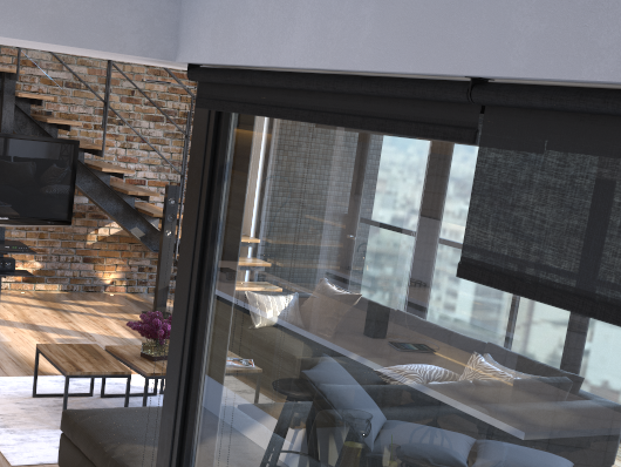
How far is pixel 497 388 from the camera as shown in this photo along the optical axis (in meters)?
2.04

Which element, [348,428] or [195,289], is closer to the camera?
[348,428]

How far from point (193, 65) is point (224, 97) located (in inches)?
7.7

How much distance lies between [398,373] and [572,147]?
2.39ft

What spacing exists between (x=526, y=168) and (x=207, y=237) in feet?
4.61

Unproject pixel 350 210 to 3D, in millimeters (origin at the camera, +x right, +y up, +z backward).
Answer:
(95, 53, -2500)

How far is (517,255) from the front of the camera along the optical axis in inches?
73.8

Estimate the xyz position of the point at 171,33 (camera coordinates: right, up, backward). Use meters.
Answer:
(-0.39, 0.56, -2.97)

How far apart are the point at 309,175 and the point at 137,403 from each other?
14.1ft

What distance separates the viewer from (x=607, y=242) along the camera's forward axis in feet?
5.59

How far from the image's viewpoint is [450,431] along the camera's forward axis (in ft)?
7.04

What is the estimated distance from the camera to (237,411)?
9.59ft

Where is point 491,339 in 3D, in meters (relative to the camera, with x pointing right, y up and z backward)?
(0.36, -0.21, -2.06)

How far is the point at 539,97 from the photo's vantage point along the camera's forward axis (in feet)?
5.91

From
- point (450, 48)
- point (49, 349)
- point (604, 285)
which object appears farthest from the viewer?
point (49, 349)

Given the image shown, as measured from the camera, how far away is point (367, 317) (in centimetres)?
242

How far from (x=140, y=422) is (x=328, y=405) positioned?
2680 mm

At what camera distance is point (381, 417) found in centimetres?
235

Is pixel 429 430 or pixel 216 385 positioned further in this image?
pixel 216 385

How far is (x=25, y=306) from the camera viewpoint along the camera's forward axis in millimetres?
9091

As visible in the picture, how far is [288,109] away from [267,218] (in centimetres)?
38

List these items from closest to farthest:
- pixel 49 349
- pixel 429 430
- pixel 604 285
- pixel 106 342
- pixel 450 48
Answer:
pixel 604 285 → pixel 450 48 → pixel 429 430 → pixel 49 349 → pixel 106 342
